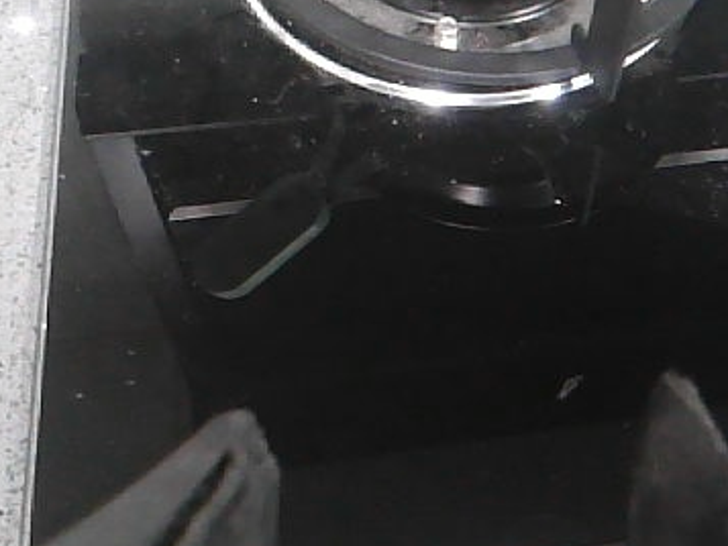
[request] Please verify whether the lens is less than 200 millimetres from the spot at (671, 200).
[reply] no
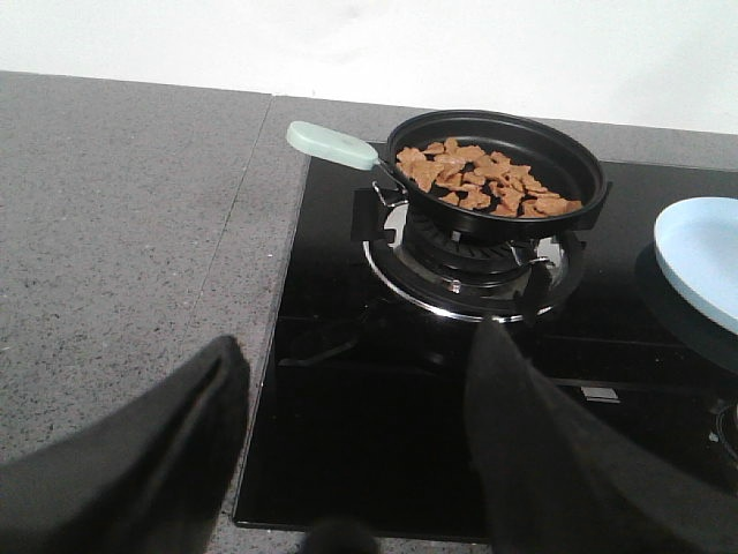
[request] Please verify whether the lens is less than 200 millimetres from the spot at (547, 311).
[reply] no
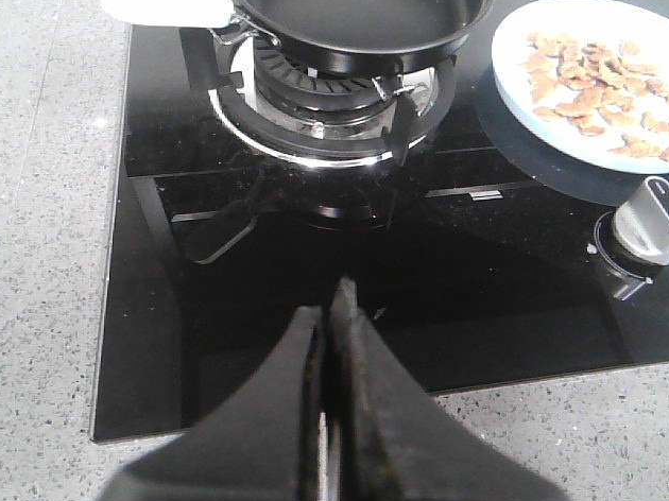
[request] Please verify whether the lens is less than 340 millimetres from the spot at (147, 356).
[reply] yes
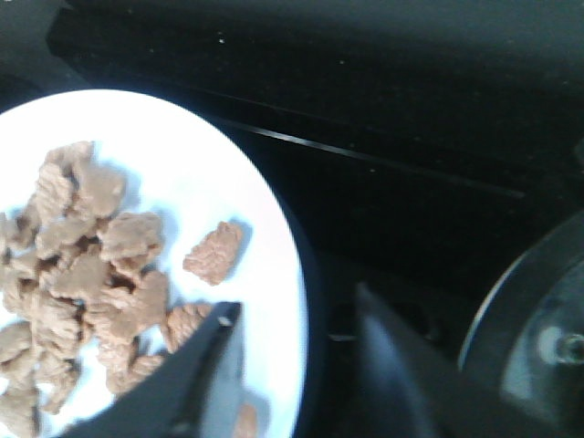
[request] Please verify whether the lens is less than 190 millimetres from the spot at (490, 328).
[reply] yes
